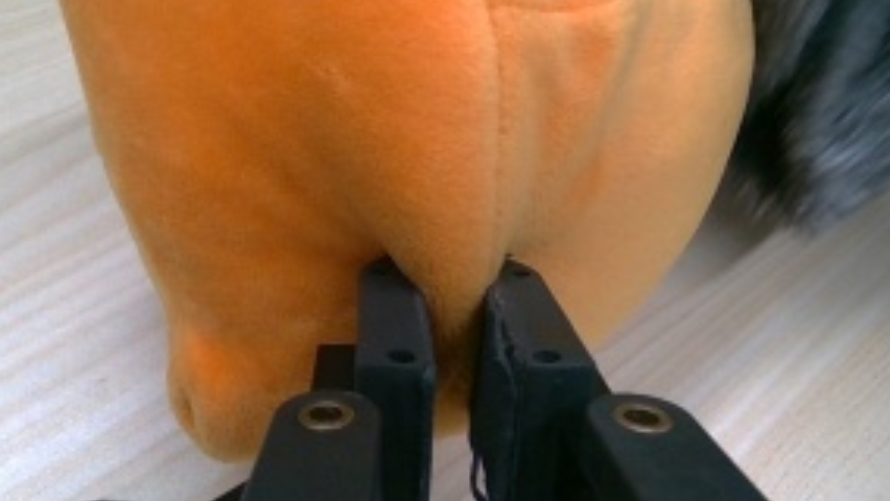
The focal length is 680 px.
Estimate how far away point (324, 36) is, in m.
0.095
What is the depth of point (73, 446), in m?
0.146
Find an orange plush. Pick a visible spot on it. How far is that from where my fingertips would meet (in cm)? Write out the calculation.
Where the fingertips would meet: at (443, 324), depth ≈ 11.4 cm
Orange plush: at (424, 82), depth ≈ 9.5 cm
Forward = object depth − fingertip depth = 9.5 − 11.4 = -1.9 cm
Right of the fingertips ≈ -0.4 cm
Down from the fingertips ≈ -3.5 cm
Total distance = √(forward² + right² + down²) = √((-1.9)² + (-0.4)² + (-3.5)²) = 4.0 cm
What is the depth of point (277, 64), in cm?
9.9
